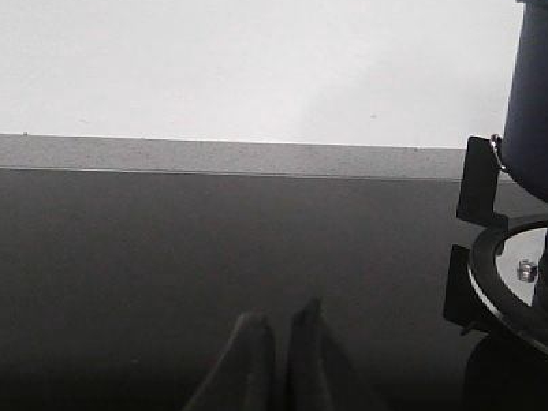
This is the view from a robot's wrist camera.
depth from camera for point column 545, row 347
Point column 545, row 347 sits about 28.3 centimeters away.
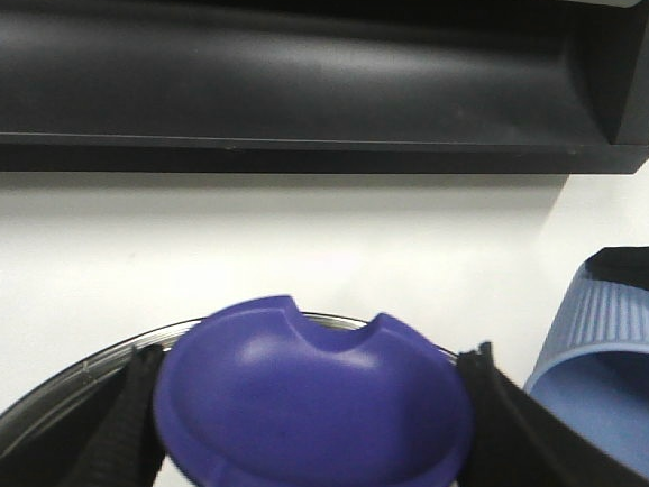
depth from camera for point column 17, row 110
Point column 17, row 110 sits about 30.2 centimeters away.
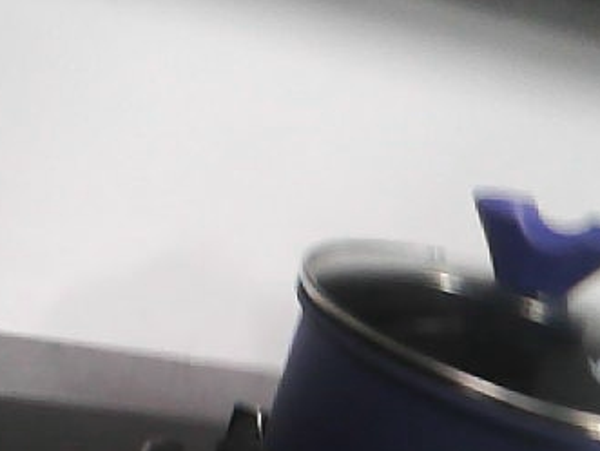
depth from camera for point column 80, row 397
Point column 80, row 397 sits about 51.1 centimeters away.
